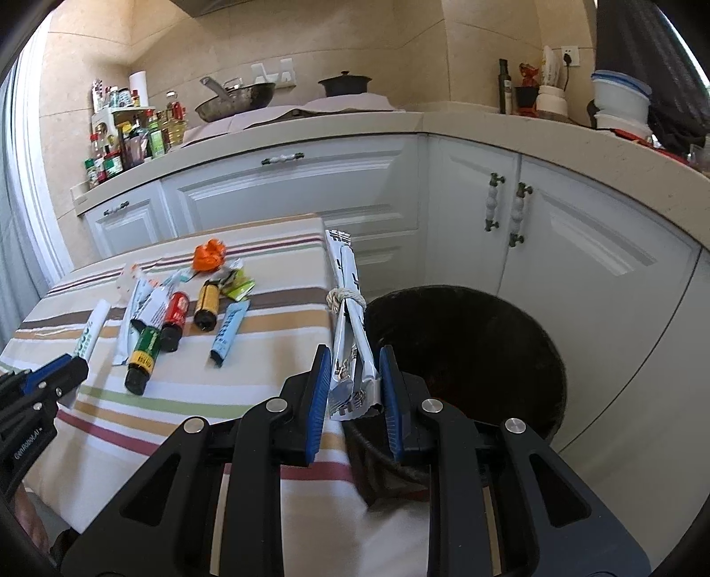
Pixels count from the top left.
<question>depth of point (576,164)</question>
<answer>0.235 m</answer>
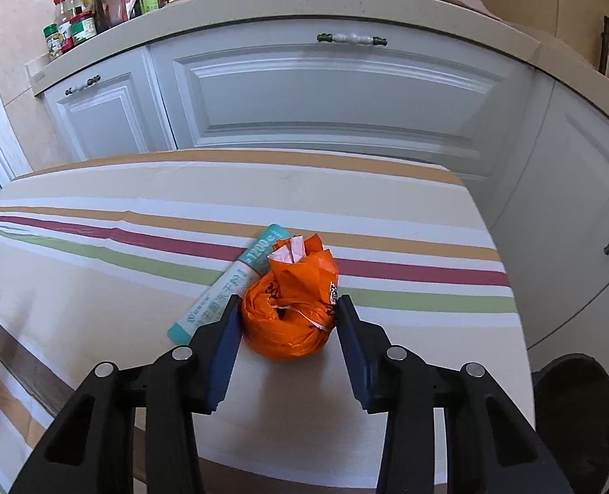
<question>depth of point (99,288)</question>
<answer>0.143 m</answer>
